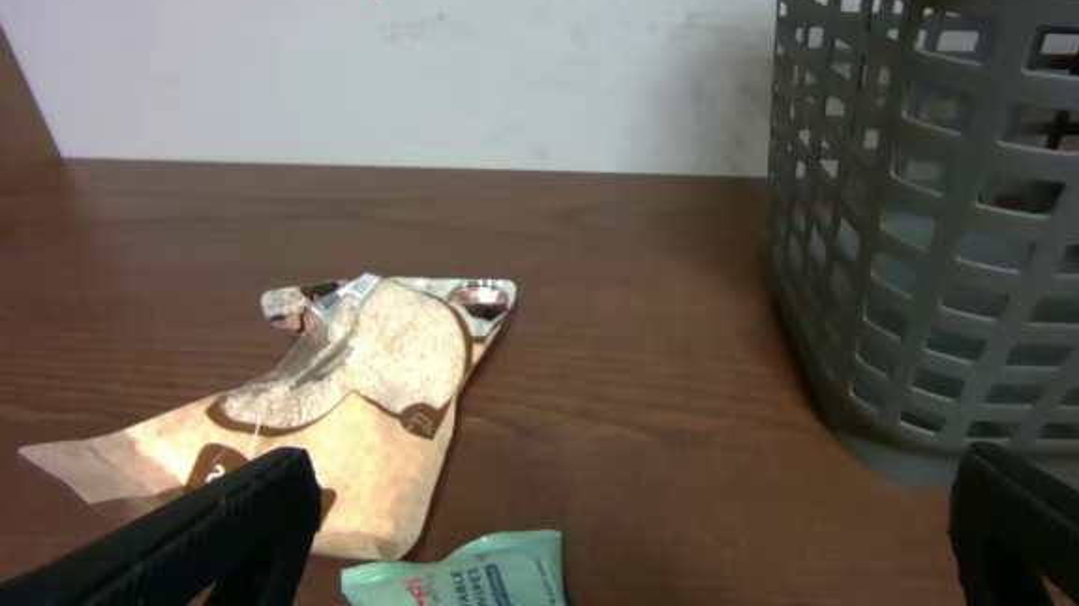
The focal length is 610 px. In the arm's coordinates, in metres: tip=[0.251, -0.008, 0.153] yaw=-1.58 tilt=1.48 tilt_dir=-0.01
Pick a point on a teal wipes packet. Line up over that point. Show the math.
Teal wipes packet: at (501, 571)
Going straight down, the gripper lands: below the image
Error right in the image: about -0.033 m
Error up in the image: about 0.071 m
Image right, in the arm's axes = (cos(yaw), sin(yaw)) = (cos(-1.58), sin(-1.58)) = (-0.009, -1.000)
Image up, in the arm's axes = (-sin(yaw), cos(yaw)) = (1.000, -0.009)
Move = error right * image right + error up * image up = -0.033 * (-0.009, -1.000) + 0.071 * (1.000, -0.009) = (0.071, 0.032) m
New position = tip + move = (0.251, -0.008) + (0.071, 0.032) = (0.322, 0.024) m
Length of the move = sqrt(0.071^2 + 0.032^2) = 0.078 m
Already lined up (within 0.02 m)? 0.078 >= 0.02, so no
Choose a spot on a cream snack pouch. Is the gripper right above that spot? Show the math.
Cream snack pouch: at (351, 402)
Going straight down, the gripper lands: below the image
Error right in the image: about -0.124 m
Error up in the image: about 0.165 m
Image right, in the arm's axes = (cos(yaw), sin(yaw)) = (cos(-1.58), sin(-1.58)) = (-0.009, -1.000)
Image up, in the arm's axes = (-sin(yaw), cos(yaw)) = (1.000, -0.009)
Move = error right * image right + error up * image up = -0.124 * (-0.009, -1.000) + 0.165 * (1.000, -0.009) = (0.166, 0.123) m
New position = tip + move = (0.251, -0.008) + (0.166, 0.123) = (0.417, 0.115) m
Length of the move = sqrt(0.166^2 + 0.123^2) = 0.207 m
Lined up (within 0.02 m)? 0.207 >= 0.02, so no
